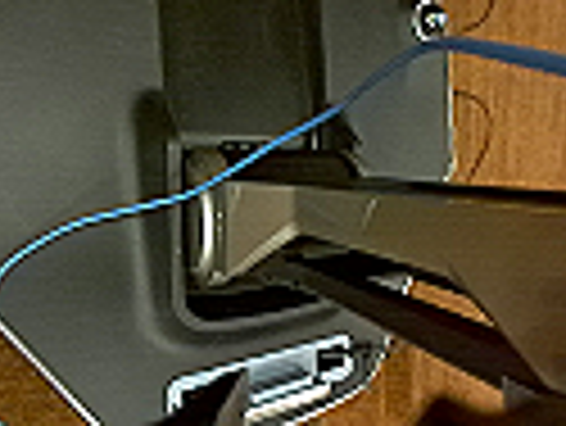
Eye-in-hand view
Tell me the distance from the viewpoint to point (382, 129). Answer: 537 millimeters
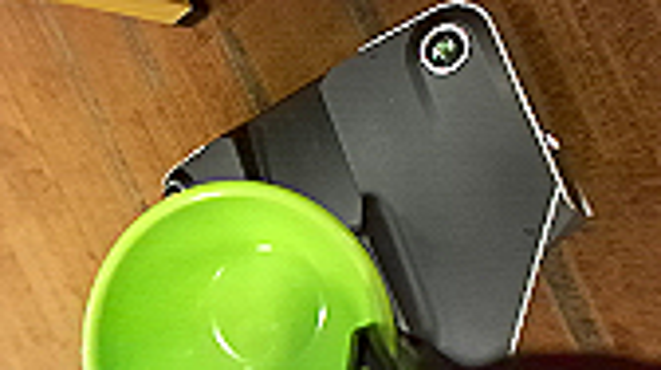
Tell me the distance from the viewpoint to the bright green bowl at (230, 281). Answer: 174 millimeters
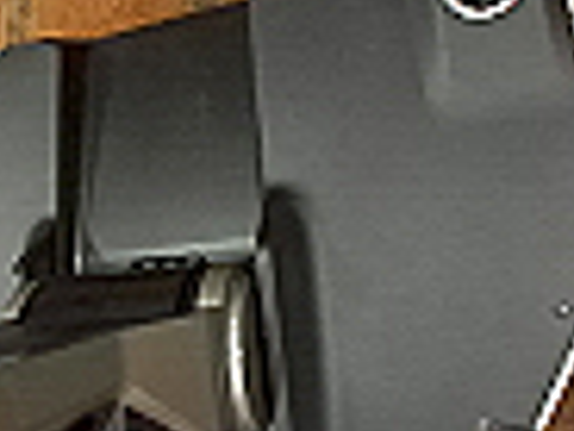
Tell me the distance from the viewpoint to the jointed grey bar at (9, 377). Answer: 180 millimeters
